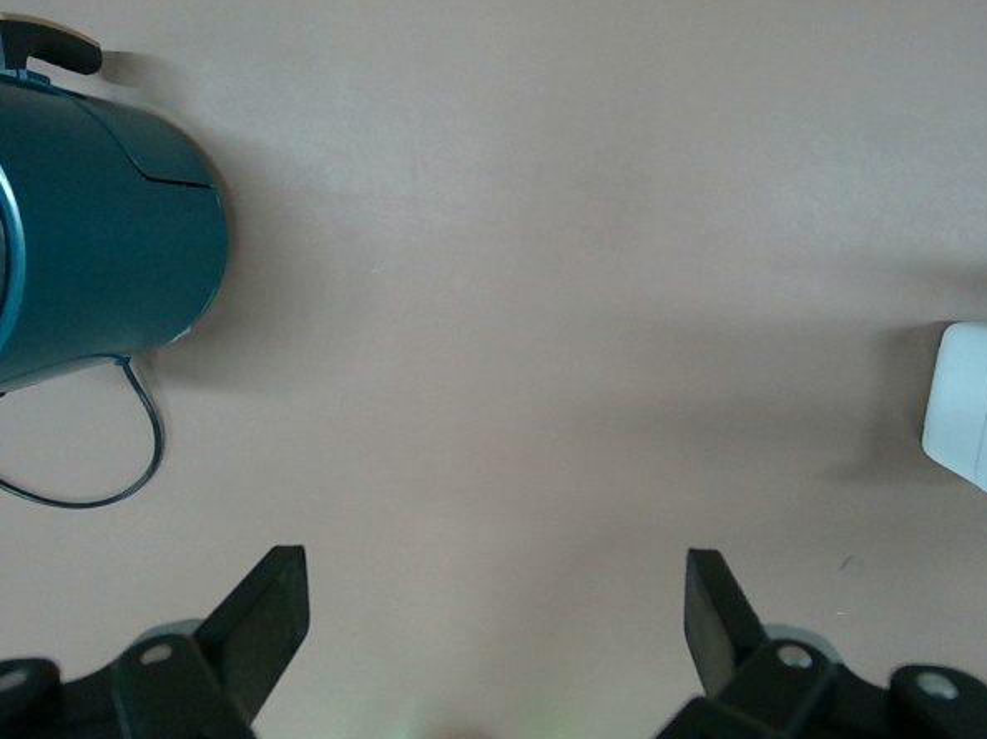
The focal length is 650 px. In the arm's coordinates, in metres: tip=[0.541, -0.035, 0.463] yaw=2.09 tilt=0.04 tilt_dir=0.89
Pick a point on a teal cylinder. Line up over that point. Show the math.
Teal cylinder: at (117, 239)
Where the gripper would land: (519, 350)
Error right in the picture ≈ -0.272 m
Error up in the picture ≈ 0.107 m
Picture right, in the arm's axes = (cos(yaw), sin(yaw)) = (cos(2.09), sin(2.09)) = (-0.496, 0.868)
Picture up, in the arm's axes = (-sin(yaw), cos(yaw)) = (-0.868, -0.496)
Move = error right * picture right + error up * picture up = -0.272 * (-0.496, 0.868) + 0.107 * (-0.868, -0.496) = (0.042, -0.289) m
Goal = tip + move = (0.541, -0.035) + (0.042, -0.289) = (0.583, -0.324) m
Distance to move = sqrt(0.042^2 + (-0.289)^2) = 0.292 m
Lined up to begin with (within 0.02 m)? 0.292 >= 0.02, so no
